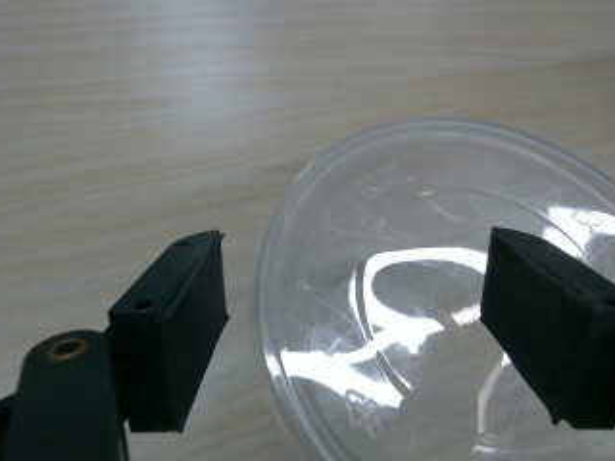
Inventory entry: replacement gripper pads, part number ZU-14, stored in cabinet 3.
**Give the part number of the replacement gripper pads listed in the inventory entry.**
ZU-14

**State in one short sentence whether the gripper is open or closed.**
The gripper is open, with a wide gap between its jaws.

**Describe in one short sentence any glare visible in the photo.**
Bright white reflections shine off the clear round object.

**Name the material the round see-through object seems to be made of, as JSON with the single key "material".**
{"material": "clear plastic"}

**What's farther from the viewpoint: the dish @ (452, 289) or point (123, 114)? Return JSON.**
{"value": "point (123, 114)"}

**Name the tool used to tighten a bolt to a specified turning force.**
A torque wrench

